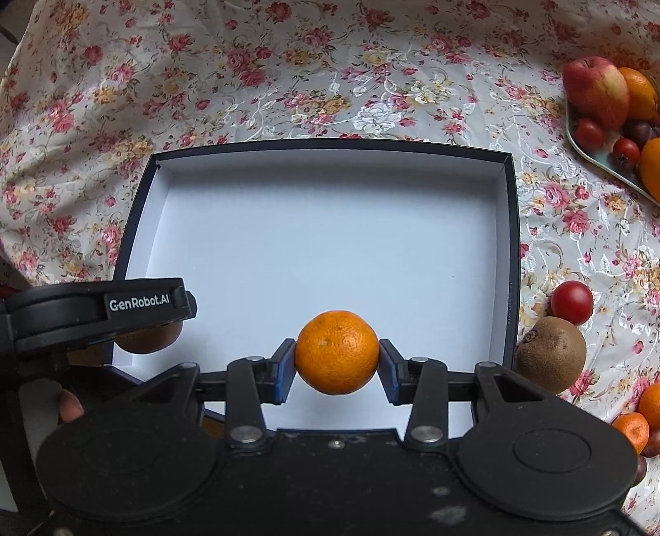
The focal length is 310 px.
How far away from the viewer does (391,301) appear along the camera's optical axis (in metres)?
0.214

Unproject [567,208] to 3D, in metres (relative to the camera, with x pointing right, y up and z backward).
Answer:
(0.192, 0.052, -0.202)

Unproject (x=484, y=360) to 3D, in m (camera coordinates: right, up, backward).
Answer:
(0.102, -0.063, -0.192)

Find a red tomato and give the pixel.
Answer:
(572, 302)

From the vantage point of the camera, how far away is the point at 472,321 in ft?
0.655

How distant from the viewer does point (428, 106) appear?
0.252 m

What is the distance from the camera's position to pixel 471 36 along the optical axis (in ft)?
0.842

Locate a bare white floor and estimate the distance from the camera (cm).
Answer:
(321, 231), 23.6 cm

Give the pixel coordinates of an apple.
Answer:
[595,89]

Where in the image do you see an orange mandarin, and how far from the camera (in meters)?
[337,358], 0.108 meters

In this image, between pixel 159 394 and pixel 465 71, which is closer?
pixel 159 394

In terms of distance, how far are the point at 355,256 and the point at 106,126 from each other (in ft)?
1.024

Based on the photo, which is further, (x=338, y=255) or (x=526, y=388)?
(x=338, y=255)

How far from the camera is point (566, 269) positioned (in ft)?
0.638

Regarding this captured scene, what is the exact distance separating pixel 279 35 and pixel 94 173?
0.864 ft

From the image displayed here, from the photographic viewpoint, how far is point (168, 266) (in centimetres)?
26.1

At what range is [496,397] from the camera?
0.217ft

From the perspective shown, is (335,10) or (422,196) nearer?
(422,196)

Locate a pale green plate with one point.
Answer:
[602, 159]

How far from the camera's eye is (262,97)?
299 millimetres

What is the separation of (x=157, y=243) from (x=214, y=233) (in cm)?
7.2

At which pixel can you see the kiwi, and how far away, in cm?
[148,339], 16.2 cm

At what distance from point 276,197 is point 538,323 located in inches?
8.81
